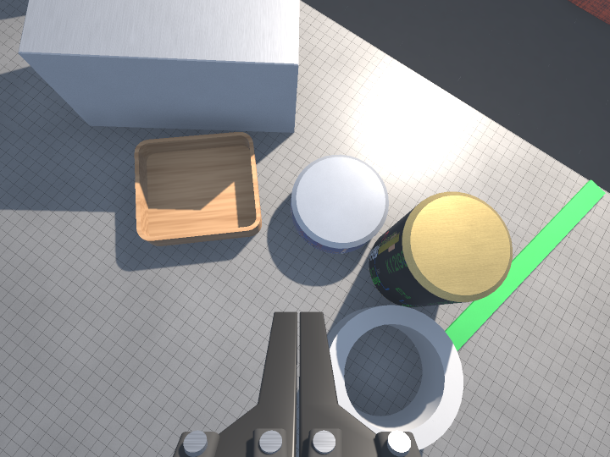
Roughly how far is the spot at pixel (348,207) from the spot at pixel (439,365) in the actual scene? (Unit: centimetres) 14.4
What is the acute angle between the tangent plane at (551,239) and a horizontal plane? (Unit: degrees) 0
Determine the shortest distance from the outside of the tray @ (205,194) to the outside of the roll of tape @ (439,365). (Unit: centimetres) 10.8
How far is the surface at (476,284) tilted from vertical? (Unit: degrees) 90
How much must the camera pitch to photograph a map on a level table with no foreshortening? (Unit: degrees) 14
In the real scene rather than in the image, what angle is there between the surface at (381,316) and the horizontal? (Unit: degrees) 0
